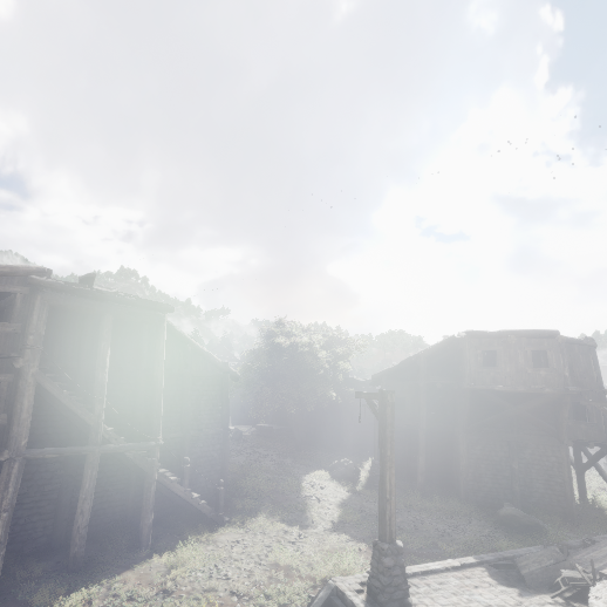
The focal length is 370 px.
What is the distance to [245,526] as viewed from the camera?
638 inches

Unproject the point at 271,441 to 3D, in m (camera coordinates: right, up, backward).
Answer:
(-3.14, -13.06, -34.88)

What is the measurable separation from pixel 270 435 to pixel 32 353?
94.5ft

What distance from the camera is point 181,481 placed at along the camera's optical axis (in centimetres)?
1509

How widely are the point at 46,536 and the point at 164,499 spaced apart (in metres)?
4.67

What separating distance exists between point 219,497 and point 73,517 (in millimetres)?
5691

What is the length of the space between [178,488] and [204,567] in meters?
3.21

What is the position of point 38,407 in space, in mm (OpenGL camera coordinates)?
(-9928, -3916, -13324)

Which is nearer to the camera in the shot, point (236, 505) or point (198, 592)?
point (198, 592)

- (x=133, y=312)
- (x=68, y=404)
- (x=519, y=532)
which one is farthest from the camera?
(x=519, y=532)

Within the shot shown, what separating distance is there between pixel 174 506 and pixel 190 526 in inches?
86.9

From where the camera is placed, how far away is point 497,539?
16.7m

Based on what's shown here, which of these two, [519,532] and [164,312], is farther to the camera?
[519,532]

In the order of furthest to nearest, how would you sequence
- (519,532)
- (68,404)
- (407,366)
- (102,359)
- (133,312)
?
(407,366) > (519,532) > (133,312) > (102,359) > (68,404)

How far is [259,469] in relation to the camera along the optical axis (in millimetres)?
24233

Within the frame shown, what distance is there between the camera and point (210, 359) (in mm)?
19276

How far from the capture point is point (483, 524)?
1864 cm

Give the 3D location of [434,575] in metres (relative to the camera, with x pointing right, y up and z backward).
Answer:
(3.45, -7.31, -10.13)

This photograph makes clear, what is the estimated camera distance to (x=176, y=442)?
56.6 ft

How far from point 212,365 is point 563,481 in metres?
19.7

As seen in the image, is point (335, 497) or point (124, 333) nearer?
point (124, 333)

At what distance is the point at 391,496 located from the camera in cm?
922

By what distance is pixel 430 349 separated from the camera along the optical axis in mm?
24093
